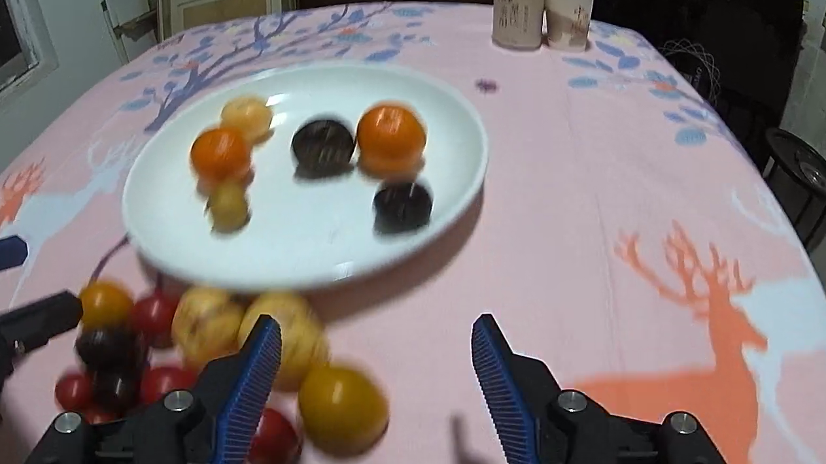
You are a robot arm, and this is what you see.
[request] As the camera sees it, on which side, right or left, is the paper cup at (569, 3) free to be touched without a sideways swipe also catching the dark fruit at (402, 207)?
[reply] right
[request] If fog creeps into the image from the top edge, which of the paper cup at (569, 3) or the dark fruit at (402, 207) is swallowed first?
[reply] the paper cup
[request] Suppose the paper cup at (569, 3) is moved to where the dark fruit at (402, 207) now sits. Which way does it go in the image, right or left?
[reply] left
[request] Applying a synthetic depth-of-field filter focused right near the lens, which would lose more detail, the paper cup at (569, 3) or the dark fruit at (402, 207)?
[reply] the paper cup
[request] If y increases upward from the bottom of the image, is the y of the paper cup at (569, 3) minus the y of the dark fruit at (402, 207) positive or negative?
[reply] positive
